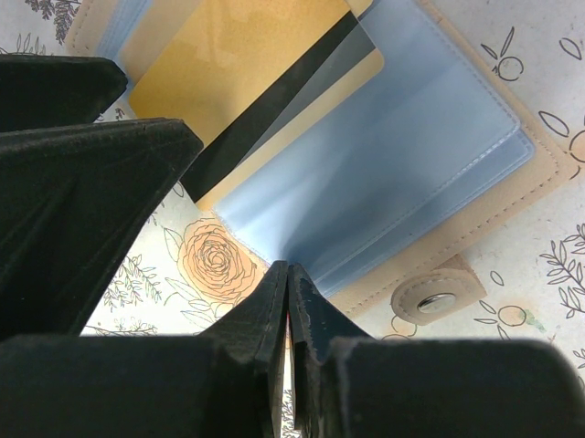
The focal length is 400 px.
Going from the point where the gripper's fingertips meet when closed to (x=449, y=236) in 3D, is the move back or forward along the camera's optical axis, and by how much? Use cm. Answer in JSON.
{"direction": "back", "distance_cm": 2.0}

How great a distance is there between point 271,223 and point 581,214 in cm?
9.8

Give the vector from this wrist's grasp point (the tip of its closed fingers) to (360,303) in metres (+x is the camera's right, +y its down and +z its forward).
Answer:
(0.028, 0.012, 0.000)

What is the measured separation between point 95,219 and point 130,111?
0.07 metres

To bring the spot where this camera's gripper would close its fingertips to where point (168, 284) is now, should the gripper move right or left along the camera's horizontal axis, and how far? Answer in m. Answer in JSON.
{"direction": "left", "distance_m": 0.055}

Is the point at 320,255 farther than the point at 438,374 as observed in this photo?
Yes

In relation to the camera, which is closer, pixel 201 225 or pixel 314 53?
pixel 314 53

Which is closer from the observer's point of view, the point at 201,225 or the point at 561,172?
the point at 561,172

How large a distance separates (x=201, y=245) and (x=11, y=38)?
124 millimetres

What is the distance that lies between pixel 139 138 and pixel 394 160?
0.244ft

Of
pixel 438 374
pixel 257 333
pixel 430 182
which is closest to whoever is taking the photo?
pixel 438 374

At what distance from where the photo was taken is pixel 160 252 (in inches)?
6.99

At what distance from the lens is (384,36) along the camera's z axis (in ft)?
0.37

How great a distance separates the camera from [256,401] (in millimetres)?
51

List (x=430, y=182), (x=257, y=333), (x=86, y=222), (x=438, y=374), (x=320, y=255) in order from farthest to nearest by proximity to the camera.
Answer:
(x=320, y=255) → (x=430, y=182) → (x=86, y=222) → (x=257, y=333) → (x=438, y=374)

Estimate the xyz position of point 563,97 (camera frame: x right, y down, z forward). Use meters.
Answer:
(0.077, -0.035, 0.112)

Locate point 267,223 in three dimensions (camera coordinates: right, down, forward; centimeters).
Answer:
(-0.9, 0.2, 14.4)

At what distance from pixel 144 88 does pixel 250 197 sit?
57mm

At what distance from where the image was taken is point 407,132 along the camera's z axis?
0.390ft

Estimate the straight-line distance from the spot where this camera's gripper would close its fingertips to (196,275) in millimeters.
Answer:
48

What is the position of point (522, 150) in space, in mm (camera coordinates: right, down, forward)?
(67, -20, 115)

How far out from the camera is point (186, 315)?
0.602ft

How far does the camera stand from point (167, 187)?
4.48 inches

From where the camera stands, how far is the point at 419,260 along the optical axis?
135 millimetres

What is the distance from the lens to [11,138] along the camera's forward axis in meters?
0.08

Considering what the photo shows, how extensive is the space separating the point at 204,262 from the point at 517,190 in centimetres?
12.1

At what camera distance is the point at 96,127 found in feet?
0.32
